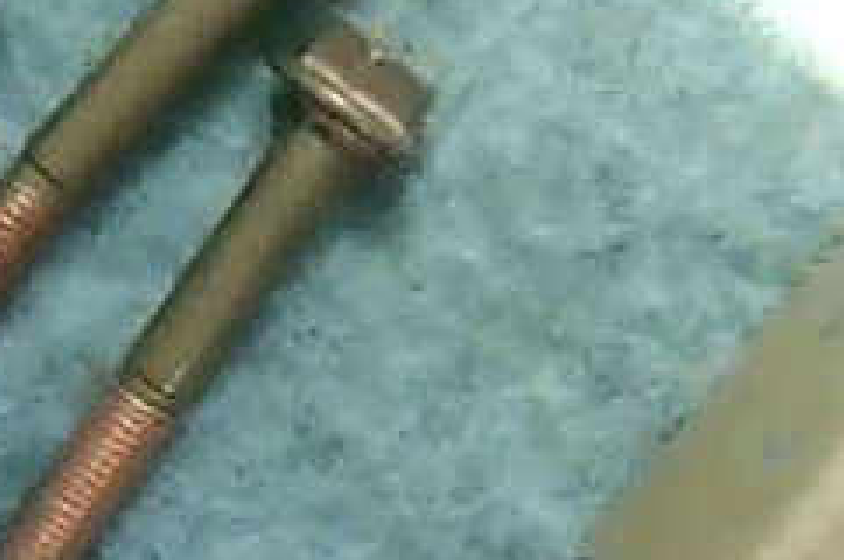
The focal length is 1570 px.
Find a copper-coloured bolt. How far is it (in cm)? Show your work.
Position in the image: (358, 99)
Endpoints: (0, 535), (396, 55)
Span in pixels = √((396 - 0)² + (535 - 55)²) = 622 px
Real span ≈ 7.1 cm
Distance from the camera = focal length × real span / span in pixels = 1570 × 7.1 / 622 = 17.9 cm
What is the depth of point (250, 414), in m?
0.19
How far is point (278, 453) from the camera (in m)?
0.19
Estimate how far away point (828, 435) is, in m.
0.14
